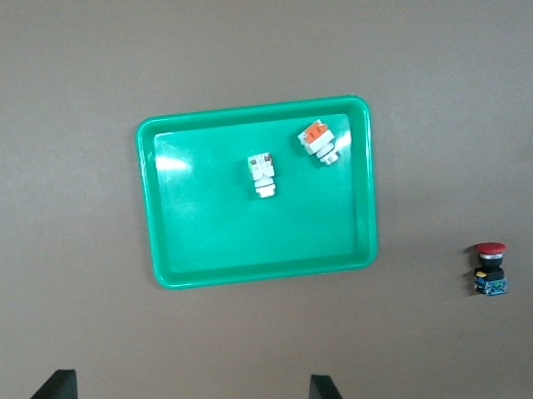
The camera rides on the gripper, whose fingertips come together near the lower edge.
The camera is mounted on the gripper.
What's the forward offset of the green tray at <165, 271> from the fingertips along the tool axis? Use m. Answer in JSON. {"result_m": 0.441}
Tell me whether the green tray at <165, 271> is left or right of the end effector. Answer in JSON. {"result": "left"}
